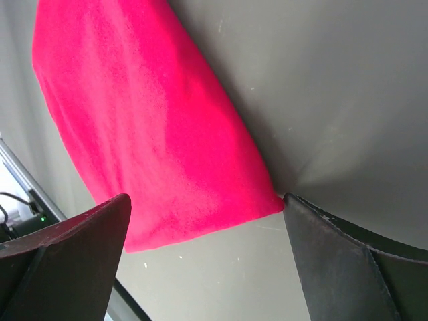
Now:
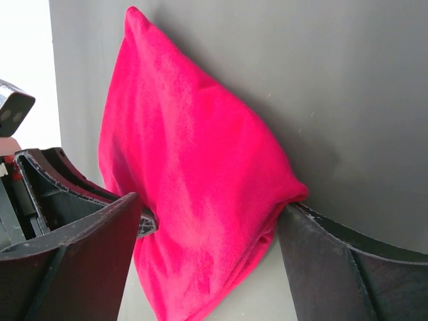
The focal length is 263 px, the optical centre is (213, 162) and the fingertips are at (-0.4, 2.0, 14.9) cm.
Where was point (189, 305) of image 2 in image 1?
[155, 244]
